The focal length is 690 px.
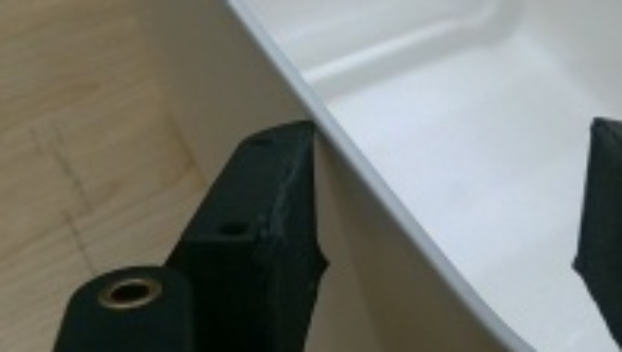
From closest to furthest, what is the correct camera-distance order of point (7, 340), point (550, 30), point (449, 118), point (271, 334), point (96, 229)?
point (271, 334)
point (7, 340)
point (96, 229)
point (449, 118)
point (550, 30)

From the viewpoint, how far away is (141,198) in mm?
276

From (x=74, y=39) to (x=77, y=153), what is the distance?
0.071 m

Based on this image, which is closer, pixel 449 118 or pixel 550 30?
pixel 449 118

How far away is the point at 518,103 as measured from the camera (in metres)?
0.296

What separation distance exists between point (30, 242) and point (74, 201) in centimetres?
2.2

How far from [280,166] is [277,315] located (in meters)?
0.023

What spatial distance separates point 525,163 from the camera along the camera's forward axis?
275 mm

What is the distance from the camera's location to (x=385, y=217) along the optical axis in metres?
0.098

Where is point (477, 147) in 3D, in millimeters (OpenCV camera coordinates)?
(70, -12, 282)

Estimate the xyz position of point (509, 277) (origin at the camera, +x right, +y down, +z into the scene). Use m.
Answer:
(0.073, 0.037, 0.243)

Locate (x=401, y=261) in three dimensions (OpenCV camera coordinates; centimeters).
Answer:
(1.3, 1.3, 9.9)

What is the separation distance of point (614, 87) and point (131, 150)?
208 millimetres

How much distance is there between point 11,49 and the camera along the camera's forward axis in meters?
0.331

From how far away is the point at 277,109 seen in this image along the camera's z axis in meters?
0.144

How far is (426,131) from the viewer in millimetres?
288

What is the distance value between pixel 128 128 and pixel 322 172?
19.4 cm

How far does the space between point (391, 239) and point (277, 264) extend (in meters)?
0.022

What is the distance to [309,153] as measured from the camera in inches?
4.20

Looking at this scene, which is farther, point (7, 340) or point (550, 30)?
point (550, 30)

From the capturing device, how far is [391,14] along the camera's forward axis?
12.85 inches

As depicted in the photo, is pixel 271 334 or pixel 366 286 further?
pixel 366 286

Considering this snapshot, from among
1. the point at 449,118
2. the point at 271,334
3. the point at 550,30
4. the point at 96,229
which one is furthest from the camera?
the point at 550,30
